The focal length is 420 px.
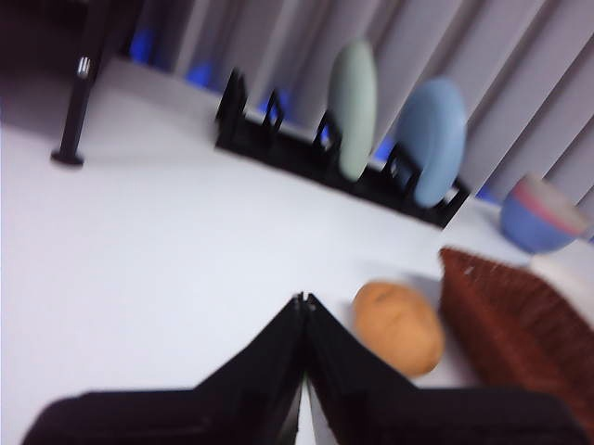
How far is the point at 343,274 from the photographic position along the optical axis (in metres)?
0.458

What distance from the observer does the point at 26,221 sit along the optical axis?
31.6 cm

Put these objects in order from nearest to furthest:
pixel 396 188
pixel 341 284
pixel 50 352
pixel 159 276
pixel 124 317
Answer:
pixel 50 352
pixel 124 317
pixel 159 276
pixel 341 284
pixel 396 188

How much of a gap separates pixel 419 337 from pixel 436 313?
0.541ft

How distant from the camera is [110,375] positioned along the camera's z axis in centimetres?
25.2

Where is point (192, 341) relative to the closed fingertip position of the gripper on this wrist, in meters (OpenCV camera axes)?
(-0.078, 0.057, 0.165)

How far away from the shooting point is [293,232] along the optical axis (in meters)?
0.484

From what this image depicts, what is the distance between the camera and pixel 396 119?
824 millimetres

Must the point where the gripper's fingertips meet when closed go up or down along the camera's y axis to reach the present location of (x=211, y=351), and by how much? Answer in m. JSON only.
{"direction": "down", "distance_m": 0.064}

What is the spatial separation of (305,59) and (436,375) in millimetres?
585

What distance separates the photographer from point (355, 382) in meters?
0.079

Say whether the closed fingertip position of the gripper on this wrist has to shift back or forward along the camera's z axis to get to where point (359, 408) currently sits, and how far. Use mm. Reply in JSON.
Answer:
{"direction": "back", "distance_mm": 72}

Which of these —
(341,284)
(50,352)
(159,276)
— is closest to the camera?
(50,352)

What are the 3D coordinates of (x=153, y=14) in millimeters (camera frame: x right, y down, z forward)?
(-242, -336, 681)

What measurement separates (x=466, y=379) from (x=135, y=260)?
317mm

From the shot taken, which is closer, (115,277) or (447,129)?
(115,277)

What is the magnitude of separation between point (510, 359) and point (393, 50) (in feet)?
1.946

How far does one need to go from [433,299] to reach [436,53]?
50.8 cm

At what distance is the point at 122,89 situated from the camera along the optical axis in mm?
588

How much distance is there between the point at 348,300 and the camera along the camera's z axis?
0.424 metres

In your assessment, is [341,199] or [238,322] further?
[341,199]

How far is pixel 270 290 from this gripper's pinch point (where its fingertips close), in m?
0.252

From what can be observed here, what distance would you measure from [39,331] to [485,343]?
0.357m

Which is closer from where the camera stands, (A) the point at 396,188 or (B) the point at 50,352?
(B) the point at 50,352

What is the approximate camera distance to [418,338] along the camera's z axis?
1.066 ft

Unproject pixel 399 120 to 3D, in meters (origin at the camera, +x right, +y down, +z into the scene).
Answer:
(0.168, -0.180, 0.741)

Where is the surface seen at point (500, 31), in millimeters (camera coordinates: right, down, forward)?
(355, -348, 766)
